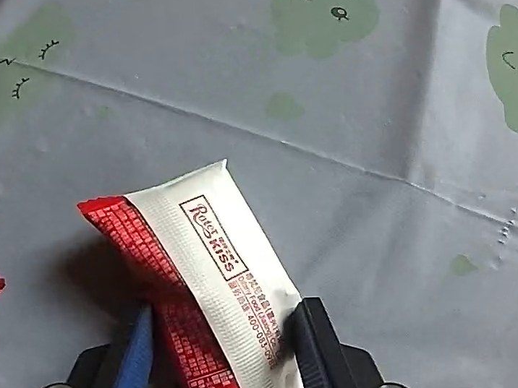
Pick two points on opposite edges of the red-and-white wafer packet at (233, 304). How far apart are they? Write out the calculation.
Real size ~ 3.7 cm
Endpoints: (165, 341), (287, 276)
Size in the image = sqrt((287 - 165)**2 + (341 - 276)**2) = 138 px
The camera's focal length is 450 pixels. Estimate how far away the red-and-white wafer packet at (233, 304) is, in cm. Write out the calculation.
Depth = focal length * real size / size in the image = 450 * 3.7 / 138 = 12.1 cm
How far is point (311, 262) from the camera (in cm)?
13.0
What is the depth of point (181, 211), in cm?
12.1
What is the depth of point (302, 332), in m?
0.10
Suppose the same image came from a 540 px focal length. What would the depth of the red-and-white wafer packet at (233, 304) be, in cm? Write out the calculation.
Depth = focal length * real size / size in the image = 540 * 3.7 / 138 = 14.5 cm
